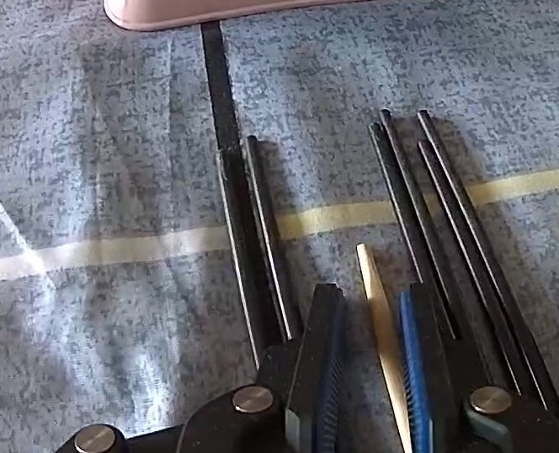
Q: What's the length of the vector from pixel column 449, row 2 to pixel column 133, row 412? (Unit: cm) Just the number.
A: 18.0
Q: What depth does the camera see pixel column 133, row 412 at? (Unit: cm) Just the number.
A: 11.8
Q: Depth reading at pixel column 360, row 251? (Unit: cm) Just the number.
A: 13.6
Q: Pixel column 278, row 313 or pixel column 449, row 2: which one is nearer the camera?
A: pixel column 278, row 313
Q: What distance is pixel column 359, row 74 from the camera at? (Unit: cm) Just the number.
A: 16.4
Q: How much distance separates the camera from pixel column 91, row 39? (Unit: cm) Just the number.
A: 16.6
